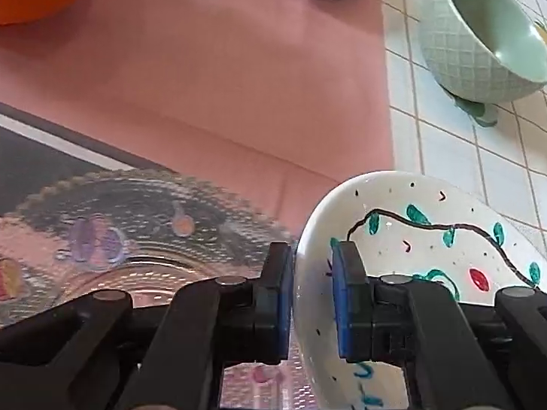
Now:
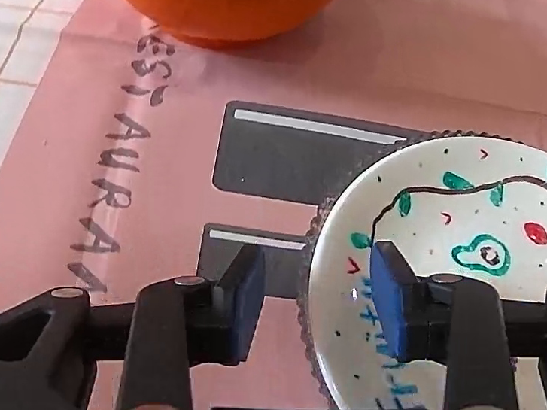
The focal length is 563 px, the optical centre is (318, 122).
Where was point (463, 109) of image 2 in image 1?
[200, 141]
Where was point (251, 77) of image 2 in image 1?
out of view
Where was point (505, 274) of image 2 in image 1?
hidden
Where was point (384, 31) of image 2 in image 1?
[148, 35]
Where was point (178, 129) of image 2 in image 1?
out of view
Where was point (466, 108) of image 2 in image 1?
[205, 141]
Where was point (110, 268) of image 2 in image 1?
out of view
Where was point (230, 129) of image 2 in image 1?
out of view
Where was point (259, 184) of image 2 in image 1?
out of view
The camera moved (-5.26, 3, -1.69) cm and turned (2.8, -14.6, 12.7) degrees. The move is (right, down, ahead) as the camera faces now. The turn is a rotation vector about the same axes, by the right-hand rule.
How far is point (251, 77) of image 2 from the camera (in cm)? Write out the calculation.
Same point in image 1: out of view, so can't triangulate
Depth ~ 24.1 cm
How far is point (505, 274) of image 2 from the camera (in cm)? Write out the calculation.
Same point in image 1: hidden, so can't triangulate
Depth ~ 18.5 cm
